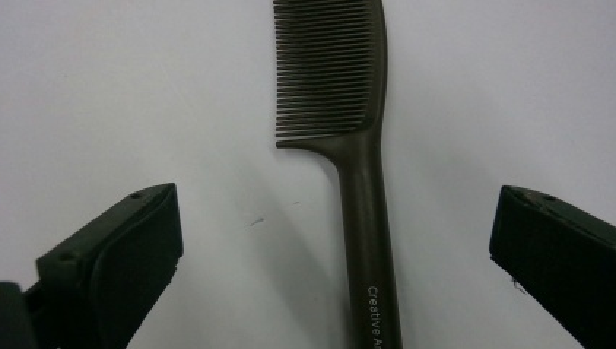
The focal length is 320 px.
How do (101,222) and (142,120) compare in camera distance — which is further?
(142,120)

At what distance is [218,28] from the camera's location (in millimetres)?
152

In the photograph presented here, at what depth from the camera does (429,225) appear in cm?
14.1

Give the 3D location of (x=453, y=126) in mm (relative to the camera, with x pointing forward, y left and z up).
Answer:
(147, -67, 22)

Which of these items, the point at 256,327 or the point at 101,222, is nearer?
the point at 101,222

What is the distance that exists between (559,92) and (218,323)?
189 millimetres

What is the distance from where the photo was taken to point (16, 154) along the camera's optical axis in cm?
14.3

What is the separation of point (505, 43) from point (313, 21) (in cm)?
9.4

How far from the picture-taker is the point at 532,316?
0.449 feet

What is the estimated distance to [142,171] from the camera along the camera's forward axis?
14.3 centimetres

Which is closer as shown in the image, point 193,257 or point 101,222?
point 101,222

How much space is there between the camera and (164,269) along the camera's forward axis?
76 mm

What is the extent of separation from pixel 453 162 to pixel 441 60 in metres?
0.049

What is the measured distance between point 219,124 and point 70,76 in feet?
0.245

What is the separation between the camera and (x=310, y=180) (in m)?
0.143

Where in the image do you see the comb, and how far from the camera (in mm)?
(364, 168), 130 mm

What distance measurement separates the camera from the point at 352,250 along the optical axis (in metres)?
0.128

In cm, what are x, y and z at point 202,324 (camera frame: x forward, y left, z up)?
(13.5, 4.5, -6.4)
